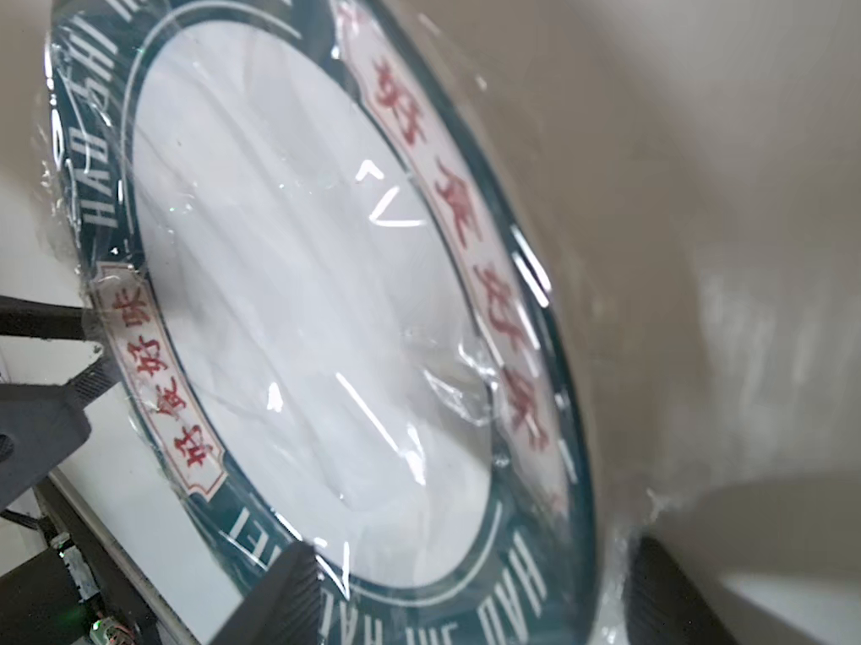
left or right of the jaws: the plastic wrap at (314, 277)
Relative to the end effector, the plastic wrap at (314, 277) falls on the left.
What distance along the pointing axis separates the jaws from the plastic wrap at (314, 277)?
For the fingertips to be even with the plastic wrap at (314, 277), the arm must advance 0.042 m.
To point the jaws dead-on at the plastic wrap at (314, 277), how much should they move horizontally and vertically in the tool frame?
In the tool frame, pointing the fingers straight at the plastic wrap at (314, 277) calls for a shift of 0.031 m to the left and 0.031 m up.
